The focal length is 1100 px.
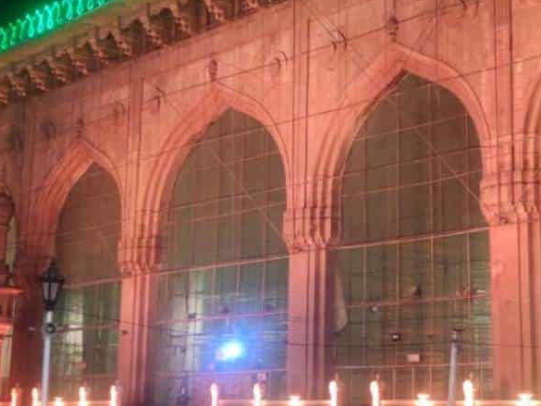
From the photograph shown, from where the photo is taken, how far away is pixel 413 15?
22235mm

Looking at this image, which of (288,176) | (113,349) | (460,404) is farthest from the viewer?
(113,349)

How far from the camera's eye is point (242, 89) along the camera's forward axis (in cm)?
2585

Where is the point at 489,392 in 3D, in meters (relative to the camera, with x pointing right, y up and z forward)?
(4.24, -3.67, 21.46)

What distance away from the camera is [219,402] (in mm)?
24467

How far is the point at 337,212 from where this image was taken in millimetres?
23617

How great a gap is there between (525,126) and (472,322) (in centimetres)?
447

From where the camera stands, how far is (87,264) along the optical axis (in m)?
31.8

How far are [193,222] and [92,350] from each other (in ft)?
18.4

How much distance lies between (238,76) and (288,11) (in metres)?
2.09

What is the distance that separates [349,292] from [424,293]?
197 centimetres

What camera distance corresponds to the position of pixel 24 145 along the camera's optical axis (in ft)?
108

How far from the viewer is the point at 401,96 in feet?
76.1

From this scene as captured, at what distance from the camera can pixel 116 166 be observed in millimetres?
29396

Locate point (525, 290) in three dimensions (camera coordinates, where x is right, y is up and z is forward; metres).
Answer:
(4.49, -1.54, 19.47)

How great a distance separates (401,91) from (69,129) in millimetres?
11662

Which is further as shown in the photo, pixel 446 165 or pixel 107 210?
pixel 107 210

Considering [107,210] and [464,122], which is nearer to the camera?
[464,122]

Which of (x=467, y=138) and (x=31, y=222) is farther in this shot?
(x=31, y=222)

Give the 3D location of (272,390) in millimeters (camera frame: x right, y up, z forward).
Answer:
(42, -4310, 25441)

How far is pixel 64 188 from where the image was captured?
31760 mm

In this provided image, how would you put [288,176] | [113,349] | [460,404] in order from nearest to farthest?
[460,404] → [288,176] → [113,349]

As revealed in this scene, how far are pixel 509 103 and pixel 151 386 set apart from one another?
12.4m
